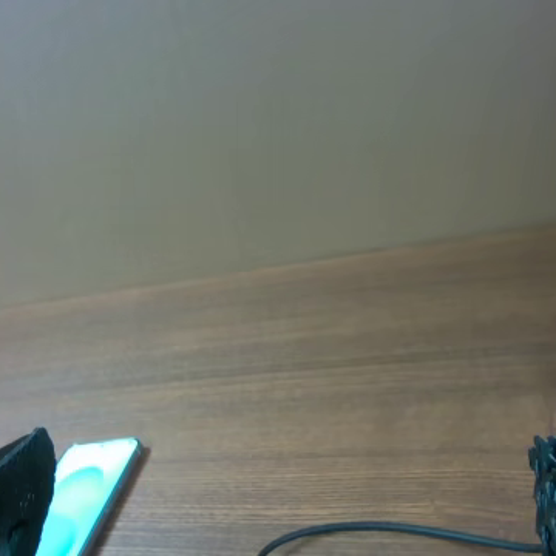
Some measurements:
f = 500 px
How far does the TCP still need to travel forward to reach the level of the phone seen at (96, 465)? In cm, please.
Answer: 21.3 cm ahead.
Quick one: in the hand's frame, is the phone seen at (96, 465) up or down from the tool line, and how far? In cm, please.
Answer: Shift 21.7 cm down.
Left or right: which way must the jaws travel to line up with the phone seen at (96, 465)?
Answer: Left.
